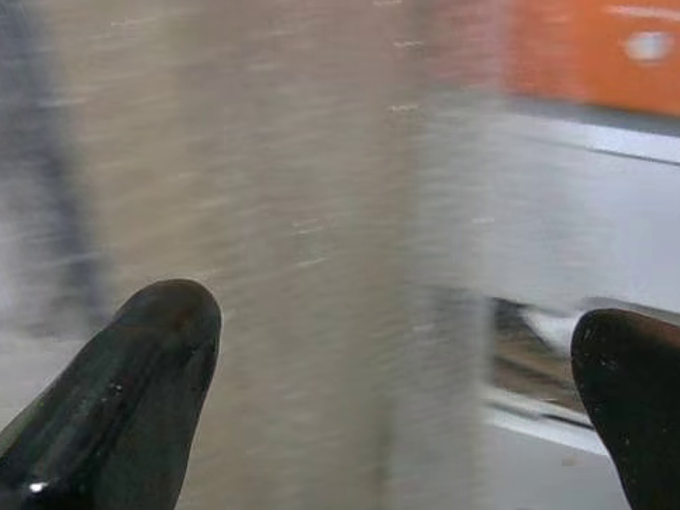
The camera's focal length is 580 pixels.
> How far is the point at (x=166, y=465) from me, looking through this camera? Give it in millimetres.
Along the camera's viewing axis, the point at (x=166, y=465) is 77 mm out.
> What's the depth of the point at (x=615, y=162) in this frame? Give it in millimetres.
The distance from the camera to the point at (x=615, y=162) is 381 mm.
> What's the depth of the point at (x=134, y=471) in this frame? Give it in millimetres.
The estimated depth of the point at (x=134, y=471) from the camera is 67 mm.
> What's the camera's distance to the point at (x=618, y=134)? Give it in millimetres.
From the lens, the point at (x=618, y=134) is about 372 mm away.
